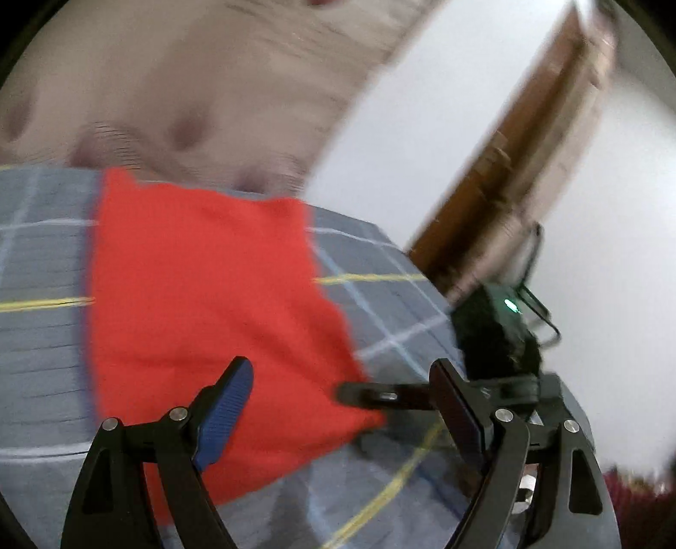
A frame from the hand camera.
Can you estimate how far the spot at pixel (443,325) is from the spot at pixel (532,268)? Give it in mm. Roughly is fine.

1100mm

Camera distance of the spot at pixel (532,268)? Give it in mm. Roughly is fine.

1131mm

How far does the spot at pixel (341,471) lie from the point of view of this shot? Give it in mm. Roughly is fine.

153mm

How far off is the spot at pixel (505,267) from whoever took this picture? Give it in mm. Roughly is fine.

1269mm

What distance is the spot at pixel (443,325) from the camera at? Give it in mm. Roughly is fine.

441mm

